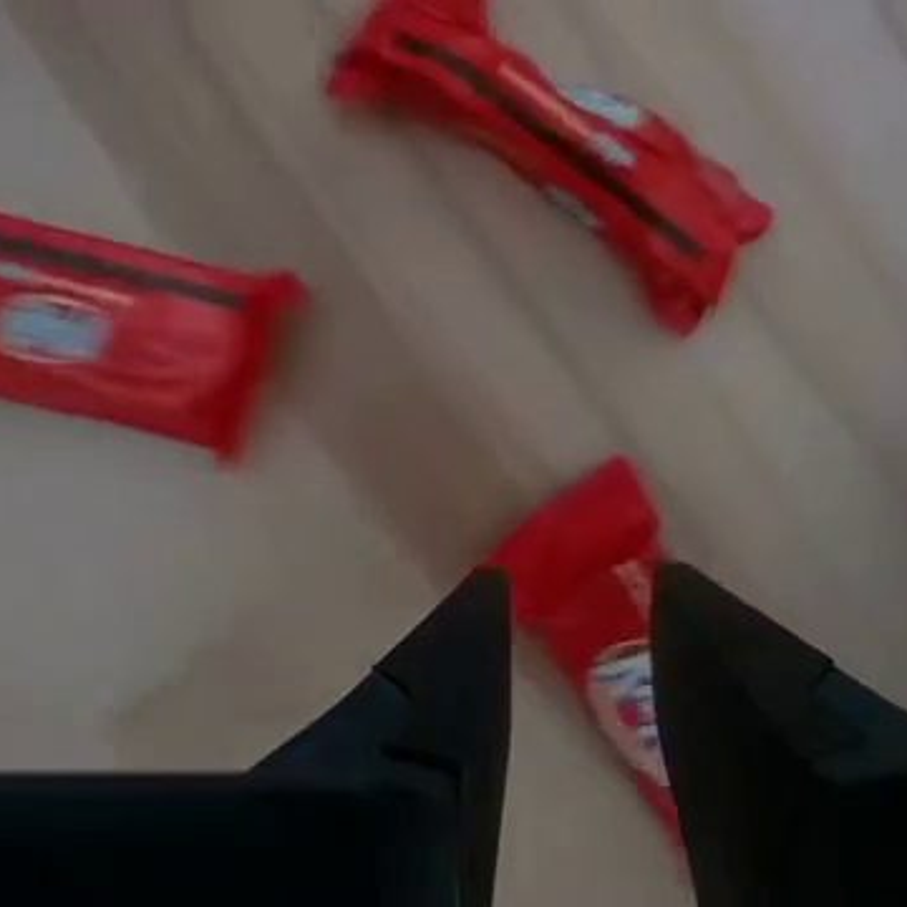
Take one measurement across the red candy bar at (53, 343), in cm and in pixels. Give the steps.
Real span ≈ 3.2 cm
Edge pixels: (38, 405), (81, 234)
Apparent span = √((81 - 38)² + (405 - 234)²) = 176 px
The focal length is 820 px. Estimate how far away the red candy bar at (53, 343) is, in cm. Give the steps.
Distance from the camera = focal length × real span / apparent span = 820 × 3.2 / 176 = 14.9 cm
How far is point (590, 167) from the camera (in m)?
0.143
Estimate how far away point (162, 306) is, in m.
0.147
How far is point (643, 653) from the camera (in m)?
0.154
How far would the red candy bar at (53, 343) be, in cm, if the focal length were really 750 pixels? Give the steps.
Distance from the camera = focal length × real span / apparent span = 750 × 3.2 / 176 = 13.6 cm
